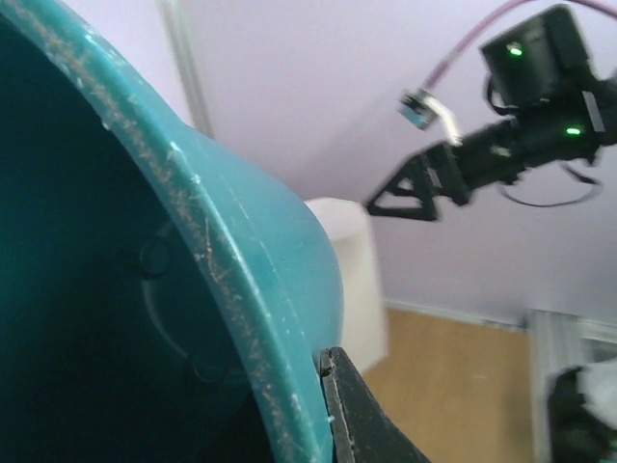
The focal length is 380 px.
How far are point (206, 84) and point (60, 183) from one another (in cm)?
74.9

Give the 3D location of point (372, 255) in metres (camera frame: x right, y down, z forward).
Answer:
(0.115, 0.034, 0.666)

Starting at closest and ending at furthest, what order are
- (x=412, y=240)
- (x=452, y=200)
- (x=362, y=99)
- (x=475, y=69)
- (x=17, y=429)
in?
(x=17, y=429) → (x=452, y=200) → (x=475, y=69) → (x=362, y=99) → (x=412, y=240)

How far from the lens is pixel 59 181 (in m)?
0.160

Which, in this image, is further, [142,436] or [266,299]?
[142,436]

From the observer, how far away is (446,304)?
87.7 cm

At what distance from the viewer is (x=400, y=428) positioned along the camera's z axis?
2.024 ft

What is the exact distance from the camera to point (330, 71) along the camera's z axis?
2.339ft

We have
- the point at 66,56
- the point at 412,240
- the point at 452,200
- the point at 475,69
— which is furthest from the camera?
the point at 412,240

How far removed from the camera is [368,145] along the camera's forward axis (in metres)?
0.757

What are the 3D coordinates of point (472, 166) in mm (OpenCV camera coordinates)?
(162, -67, 367)

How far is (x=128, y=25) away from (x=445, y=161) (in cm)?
64.0

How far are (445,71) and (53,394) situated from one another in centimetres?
68.3

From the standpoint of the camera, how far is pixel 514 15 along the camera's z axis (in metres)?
0.566

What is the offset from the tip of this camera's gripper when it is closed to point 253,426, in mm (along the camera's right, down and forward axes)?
(-9, -5, -37)

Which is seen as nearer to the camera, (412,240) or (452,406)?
(452,406)

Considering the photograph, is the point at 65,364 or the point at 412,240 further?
the point at 412,240

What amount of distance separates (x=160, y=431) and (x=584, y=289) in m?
0.829

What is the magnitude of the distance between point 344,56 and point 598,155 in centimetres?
47.9

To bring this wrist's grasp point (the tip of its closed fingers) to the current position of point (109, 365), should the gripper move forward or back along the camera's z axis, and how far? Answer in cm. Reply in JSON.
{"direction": "forward", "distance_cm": 9.2}

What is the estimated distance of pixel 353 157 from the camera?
0.783 m

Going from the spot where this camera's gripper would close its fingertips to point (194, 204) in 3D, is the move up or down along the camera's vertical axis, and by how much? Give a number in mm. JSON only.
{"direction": "up", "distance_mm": 39}

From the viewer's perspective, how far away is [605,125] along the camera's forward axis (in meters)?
0.301

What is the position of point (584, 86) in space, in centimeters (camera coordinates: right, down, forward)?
(22.8, -12.2, 30.7)

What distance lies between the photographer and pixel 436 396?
65.7cm

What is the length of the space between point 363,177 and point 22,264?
68.9 centimetres

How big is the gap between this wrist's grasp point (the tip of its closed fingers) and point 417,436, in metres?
0.610
